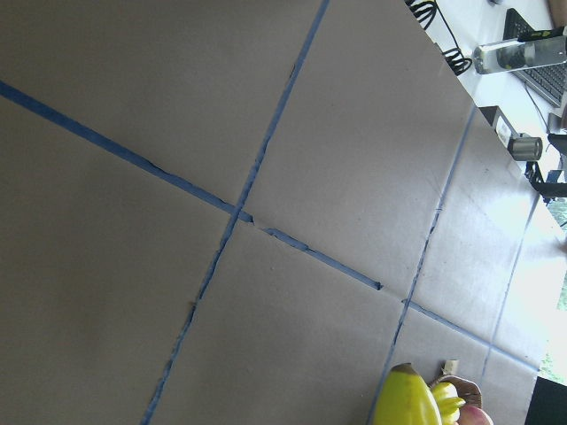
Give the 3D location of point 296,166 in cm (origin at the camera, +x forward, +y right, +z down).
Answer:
(51.5, 1.5, -6.1)

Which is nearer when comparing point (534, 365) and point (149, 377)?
point (149, 377)

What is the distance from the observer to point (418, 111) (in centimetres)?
67.5

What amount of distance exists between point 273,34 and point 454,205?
1.645 feet

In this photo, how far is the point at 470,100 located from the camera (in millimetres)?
785

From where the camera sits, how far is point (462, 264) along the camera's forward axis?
83.8cm

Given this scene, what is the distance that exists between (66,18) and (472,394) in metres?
0.934

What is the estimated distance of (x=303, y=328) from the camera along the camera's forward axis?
0.556 metres

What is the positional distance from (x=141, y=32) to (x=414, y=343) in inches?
25.96

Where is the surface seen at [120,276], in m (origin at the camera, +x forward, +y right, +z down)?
(0.386, -0.153, 0.058)

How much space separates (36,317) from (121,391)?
0.113 m

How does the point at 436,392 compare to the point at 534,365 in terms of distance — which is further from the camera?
the point at 534,365

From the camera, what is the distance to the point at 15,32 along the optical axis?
0.313m

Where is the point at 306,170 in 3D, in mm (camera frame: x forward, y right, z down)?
(527, 29, -57)

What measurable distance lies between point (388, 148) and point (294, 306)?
0.282m

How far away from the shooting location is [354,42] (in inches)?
21.94

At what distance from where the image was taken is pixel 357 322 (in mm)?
632

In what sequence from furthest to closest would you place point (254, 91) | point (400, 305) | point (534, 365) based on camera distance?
point (534, 365) → point (400, 305) → point (254, 91)

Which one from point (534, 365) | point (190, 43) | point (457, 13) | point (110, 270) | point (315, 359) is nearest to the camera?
point (110, 270)

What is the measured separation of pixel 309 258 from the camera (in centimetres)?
54.8

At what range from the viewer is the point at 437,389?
736 millimetres

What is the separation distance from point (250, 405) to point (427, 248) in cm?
41.9

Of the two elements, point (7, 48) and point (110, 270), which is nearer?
point (7, 48)
